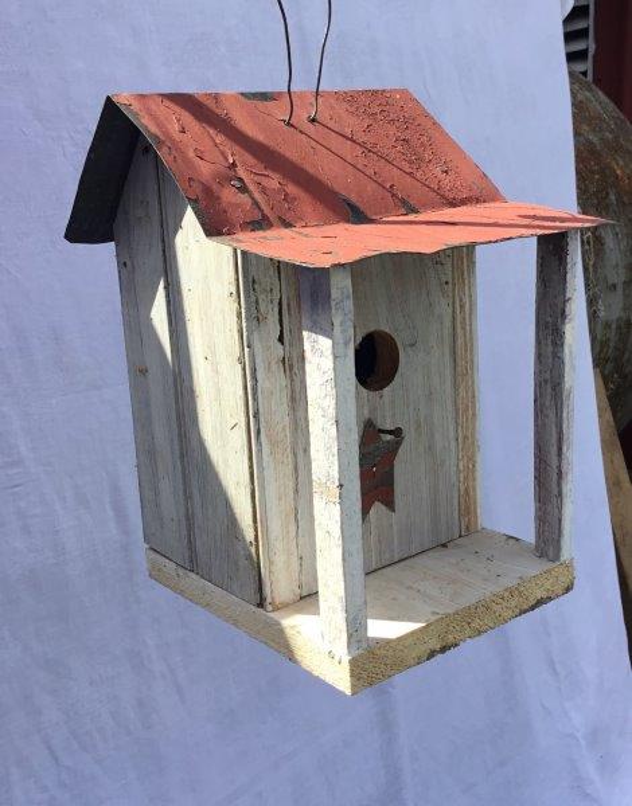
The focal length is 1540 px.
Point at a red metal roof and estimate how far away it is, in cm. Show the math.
Pixel: (308, 175)
Endpoints: (90, 151), (595, 219)
Span in pixels = √((595 - 90)² + (219 - 151)²) = 510 px
Physical span ≈ 24.2 cm
Distance from the camera = focal length · physical span / span in pixels = 1540 · 24.2 / 510 = 73.1 cm
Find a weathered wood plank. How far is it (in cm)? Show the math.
Pixel: (213, 396)
Endpoints: (160, 167), (237, 594)
Span in pixels = √((237 - 160)² + (594 - 167)²) = 434 px
Physical span ≈ 20.9 cm
Distance from the camera = focal length · physical span / span in pixels = 1540 · 20.9 / 434 = 74.2 cm
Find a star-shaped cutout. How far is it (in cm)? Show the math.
Pixel: (378, 466)
Endpoints: (365, 519), (381, 429)
Span in pixels = √((381 - 365)² + (519 - 429)²) = 91 px
Physical span ≈ 4.6 cm
Distance from the camera = focal length · physical span / span in pixels = 1540 · 4.6 / 91 = 77.8 cm
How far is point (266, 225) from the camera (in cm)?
70.0
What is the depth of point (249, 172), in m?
0.714
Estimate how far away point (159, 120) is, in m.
0.705
